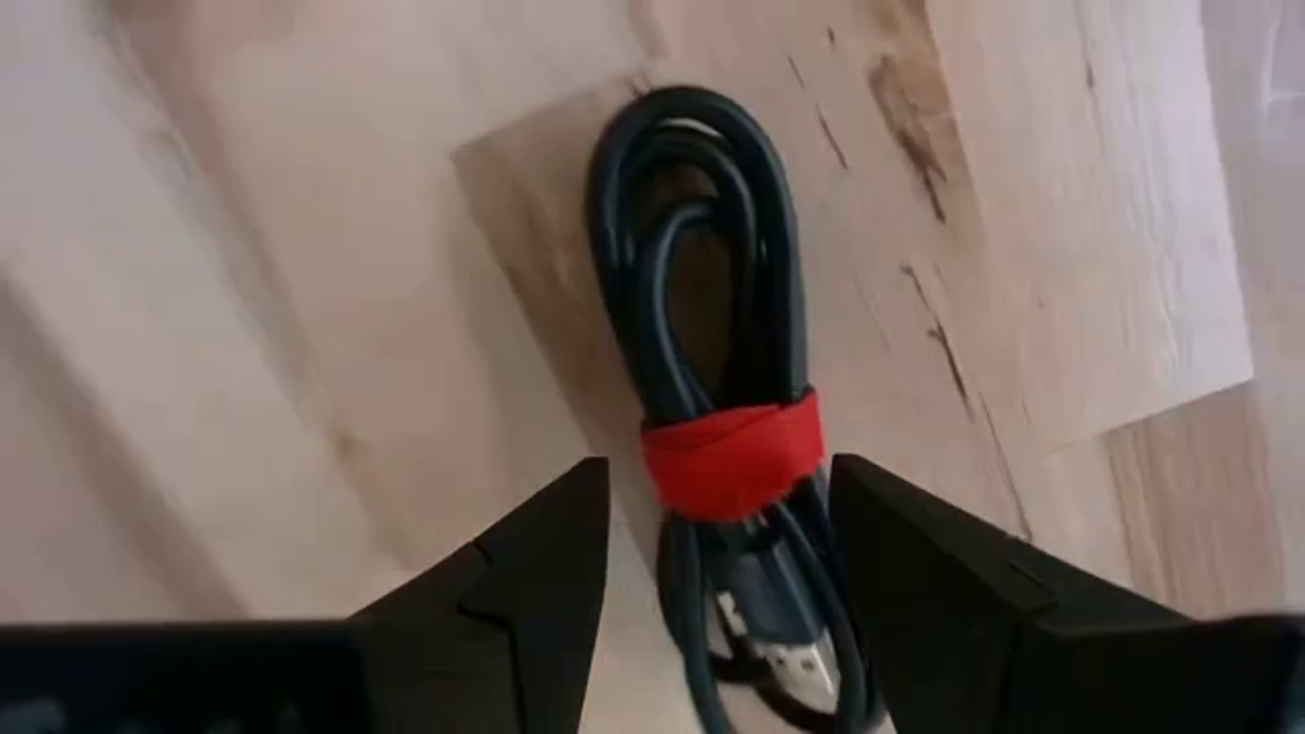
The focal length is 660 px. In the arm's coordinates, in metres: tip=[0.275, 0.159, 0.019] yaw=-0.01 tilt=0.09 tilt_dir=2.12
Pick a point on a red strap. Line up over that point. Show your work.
Red strap: at (733, 461)
Going straight down, the gripper lands at: (729, 470)
Offset right in the picture ≈ 0.001 m
Offset up in the picture ≈ 0.002 m
Picture right, in the arm's axes = (cos(yaw), sin(yaw)) = (cos(-0.01), sin(-0.01)) = (1.000, -0.010)
Picture up, in the arm's axes = (-sin(yaw), cos(yaw)) = (0.010, 1.000)
Move = offset right × picture right + offset up × picture up = 0.001 × (1.000, -0.010) + 0.002 × (0.010, 1.000) = (0.001, 0.002) m
New position = tip + move = (0.275, 0.159) + (0.001, 0.002) = (0.276, 0.161) m
Length of the move = √(0.001² + 0.002²) = 0.002 m
Lined up to begin with (within 0.02 m)? 0.002 < 0.02, so yes
